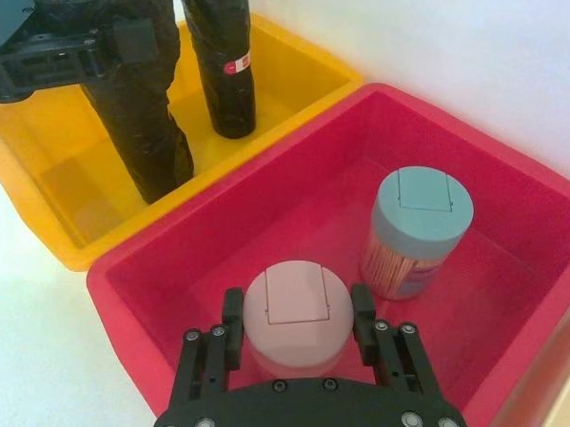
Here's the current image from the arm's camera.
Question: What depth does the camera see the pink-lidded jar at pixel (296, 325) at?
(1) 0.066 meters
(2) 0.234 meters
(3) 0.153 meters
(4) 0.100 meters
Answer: 3

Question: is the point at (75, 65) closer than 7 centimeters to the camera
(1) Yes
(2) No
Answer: 2

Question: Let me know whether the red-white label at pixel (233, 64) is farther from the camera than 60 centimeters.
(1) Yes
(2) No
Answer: 2

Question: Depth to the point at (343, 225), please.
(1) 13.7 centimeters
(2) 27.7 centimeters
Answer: 2

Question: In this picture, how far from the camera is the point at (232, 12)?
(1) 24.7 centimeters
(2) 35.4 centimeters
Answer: 1

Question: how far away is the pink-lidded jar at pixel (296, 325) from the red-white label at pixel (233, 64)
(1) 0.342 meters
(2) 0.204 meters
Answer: 2

